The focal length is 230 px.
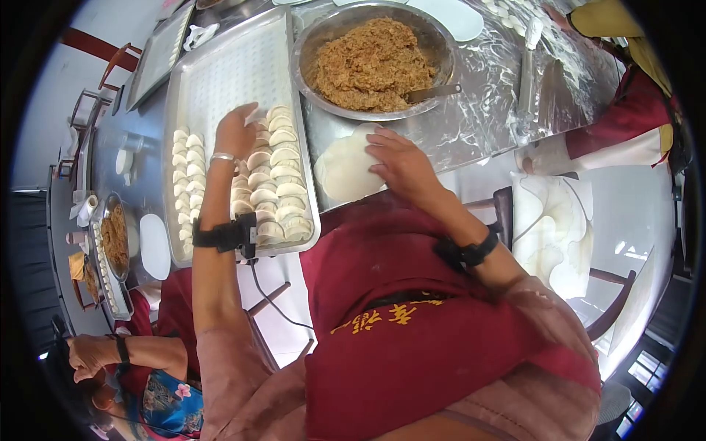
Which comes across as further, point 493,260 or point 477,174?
point 477,174

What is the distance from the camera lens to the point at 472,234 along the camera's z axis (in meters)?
0.29

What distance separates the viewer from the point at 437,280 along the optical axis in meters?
0.32

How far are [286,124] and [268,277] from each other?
33.22 inches

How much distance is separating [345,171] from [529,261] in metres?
0.52

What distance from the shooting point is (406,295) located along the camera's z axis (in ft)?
0.96

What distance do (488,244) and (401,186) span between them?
0.15 meters

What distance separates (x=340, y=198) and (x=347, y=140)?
0.10 meters

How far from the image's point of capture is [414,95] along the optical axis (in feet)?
1.06

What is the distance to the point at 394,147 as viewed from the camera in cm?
31.7

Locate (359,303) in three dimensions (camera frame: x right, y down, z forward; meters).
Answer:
(0.007, 0.125, 0.322)

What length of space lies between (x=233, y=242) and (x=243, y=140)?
0.478 feet

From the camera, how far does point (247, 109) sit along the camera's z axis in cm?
29.9

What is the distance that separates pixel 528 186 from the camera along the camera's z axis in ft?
1.54

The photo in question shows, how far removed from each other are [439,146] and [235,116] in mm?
345

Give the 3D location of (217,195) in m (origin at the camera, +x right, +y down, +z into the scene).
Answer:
(-0.181, -0.031, 0.257)

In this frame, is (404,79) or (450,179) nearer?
(404,79)

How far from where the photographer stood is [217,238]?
24.8 cm

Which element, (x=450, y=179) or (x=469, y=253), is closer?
(x=469, y=253)

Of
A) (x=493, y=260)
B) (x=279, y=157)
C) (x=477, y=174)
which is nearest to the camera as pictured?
(x=493, y=260)

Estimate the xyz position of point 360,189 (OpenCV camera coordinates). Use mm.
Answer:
(10, -49, 379)

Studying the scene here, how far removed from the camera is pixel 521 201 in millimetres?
470

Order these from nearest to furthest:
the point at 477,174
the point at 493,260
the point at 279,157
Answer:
the point at 493,260 < the point at 279,157 < the point at 477,174
